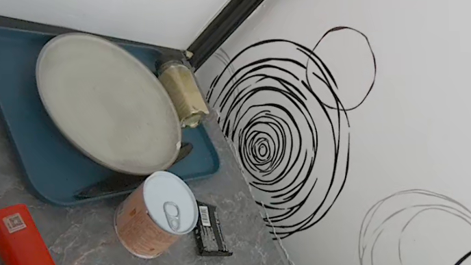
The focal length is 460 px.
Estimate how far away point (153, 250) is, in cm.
52.5
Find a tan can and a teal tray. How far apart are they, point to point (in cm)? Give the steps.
Tan can: pixel (158, 212), depth ≈ 50.0 cm
Teal tray: pixel (62, 172), depth ≈ 50.7 cm
Difference in the image plane ≈ 11.5 cm
Depth difference = 50.7 − 50.0 = 0.7 cm
Total distance = √(difference in the image plane² + depth difference²) = √(11.5² + 0.7²) = 11.5 cm
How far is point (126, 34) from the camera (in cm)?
73.7
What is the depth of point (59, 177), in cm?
50.1
